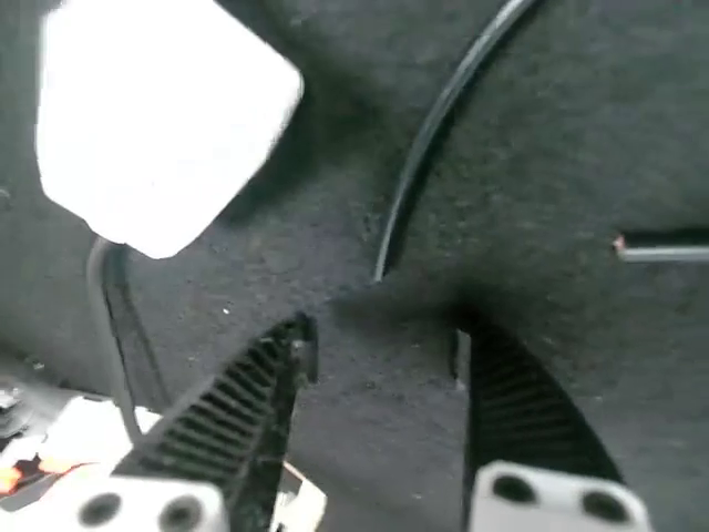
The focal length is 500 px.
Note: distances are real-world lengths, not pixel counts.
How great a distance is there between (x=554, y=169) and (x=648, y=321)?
0.137 feet

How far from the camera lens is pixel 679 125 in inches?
2.95

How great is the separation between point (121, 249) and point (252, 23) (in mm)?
76

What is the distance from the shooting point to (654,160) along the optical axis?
3.13 inches

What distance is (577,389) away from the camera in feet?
0.401

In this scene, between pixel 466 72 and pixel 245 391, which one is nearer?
pixel 466 72

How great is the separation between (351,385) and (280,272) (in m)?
0.046

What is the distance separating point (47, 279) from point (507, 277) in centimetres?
13.7

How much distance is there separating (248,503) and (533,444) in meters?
0.049

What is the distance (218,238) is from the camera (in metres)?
0.119

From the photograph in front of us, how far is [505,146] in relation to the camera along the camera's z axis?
0.277 ft

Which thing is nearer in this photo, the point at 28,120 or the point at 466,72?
the point at 466,72

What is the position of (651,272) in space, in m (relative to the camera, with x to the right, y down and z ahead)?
(0.056, 0.002, 0.094)

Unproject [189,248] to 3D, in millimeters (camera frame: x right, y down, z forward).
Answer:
(-39, -2, 124)

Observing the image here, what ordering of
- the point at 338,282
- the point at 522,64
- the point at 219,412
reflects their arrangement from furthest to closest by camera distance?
the point at 338,282, the point at 219,412, the point at 522,64

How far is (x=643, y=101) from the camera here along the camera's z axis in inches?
2.92

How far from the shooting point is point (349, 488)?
0.197 metres

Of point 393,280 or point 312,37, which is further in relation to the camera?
point 393,280

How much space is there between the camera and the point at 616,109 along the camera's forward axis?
7.6cm

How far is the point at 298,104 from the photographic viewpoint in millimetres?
90

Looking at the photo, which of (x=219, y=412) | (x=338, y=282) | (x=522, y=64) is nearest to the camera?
(x=522, y=64)

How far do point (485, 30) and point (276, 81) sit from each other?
3.3cm

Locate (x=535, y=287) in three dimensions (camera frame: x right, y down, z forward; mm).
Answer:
(39, 6, 104)
